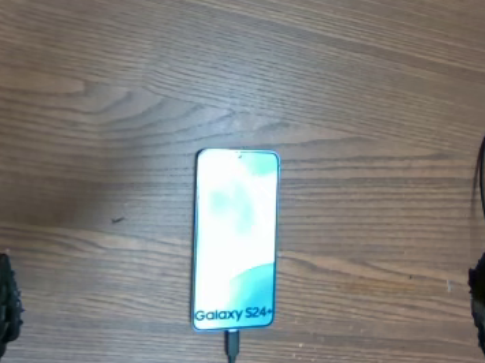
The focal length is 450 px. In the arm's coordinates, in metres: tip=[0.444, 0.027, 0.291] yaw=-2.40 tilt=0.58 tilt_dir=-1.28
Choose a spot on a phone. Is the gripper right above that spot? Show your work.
Phone: at (237, 173)
Where the gripper would land: (132, 181)
Offset right in the picture ≈ 0.089 m
Offset up in the picture ≈ 0.007 m
Picture right, in the arm's axes = (cos(yaw), sin(yaw)) = (cos(-2.40), sin(-2.40)) = (-0.737, -0.675)
Picture up, in the arm's axes = (-sin(yaw), cos(yaw)) = (0.675, -0.737)
Move = offset right × picture right + offset up × picture up = 0.089 × (-0.737, -0.675) + 0.007 × (0.675, -0.737) = (-0.061, -0.065) m
New position = tip + move = (0.444, 0.027) + (-0.061, -0.065) = (0.383, -0.038) m
Length of the move = √((-0.061)² + (-0.065)²) = 0.089 m
Lined up (within 0.02 m)? 0.089 ≥ 0.02, so no
